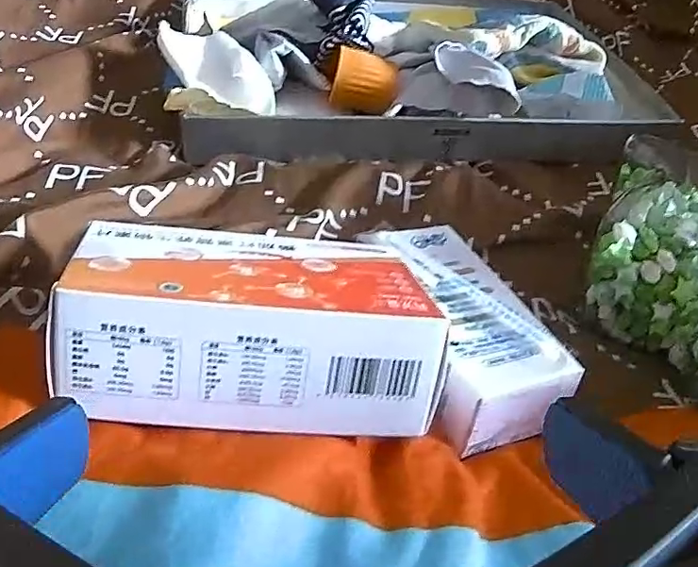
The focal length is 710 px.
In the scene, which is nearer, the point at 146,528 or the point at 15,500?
the point at 15,500

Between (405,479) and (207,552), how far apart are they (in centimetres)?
7.8

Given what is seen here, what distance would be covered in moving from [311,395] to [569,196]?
27.2 cm

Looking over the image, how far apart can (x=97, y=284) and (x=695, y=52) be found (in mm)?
585

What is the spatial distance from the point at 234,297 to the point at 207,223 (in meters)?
0.129

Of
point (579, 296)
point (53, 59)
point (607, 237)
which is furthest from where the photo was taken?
point (53, 59)

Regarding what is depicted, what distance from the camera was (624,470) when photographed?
105mm

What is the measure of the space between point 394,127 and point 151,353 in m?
0.252

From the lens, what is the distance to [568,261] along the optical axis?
0.370m

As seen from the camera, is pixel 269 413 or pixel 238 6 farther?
pixel 238 6

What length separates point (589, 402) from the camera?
0.934ft

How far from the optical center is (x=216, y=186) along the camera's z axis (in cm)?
36.4

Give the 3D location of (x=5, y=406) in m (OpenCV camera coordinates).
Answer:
(-0.110, 0.041, 0.207)

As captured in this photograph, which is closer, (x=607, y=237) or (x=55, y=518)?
(x=55, y=518)

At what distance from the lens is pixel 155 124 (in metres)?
0.426

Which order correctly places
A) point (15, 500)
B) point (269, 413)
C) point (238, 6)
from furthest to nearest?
point (238, 6) > point (269, 413) > point (15, 500)

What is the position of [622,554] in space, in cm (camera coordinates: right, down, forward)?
(3.1, 3.0, 7.1)

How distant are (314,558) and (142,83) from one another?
372 millimetres

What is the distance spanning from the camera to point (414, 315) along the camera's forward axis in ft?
0.733

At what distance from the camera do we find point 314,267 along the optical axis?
0.250 metres

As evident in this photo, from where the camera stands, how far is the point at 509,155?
447 millimetres

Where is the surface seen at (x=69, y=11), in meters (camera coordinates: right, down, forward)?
(-0.220, -0.212, 0.496)

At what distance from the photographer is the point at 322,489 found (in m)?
0.212
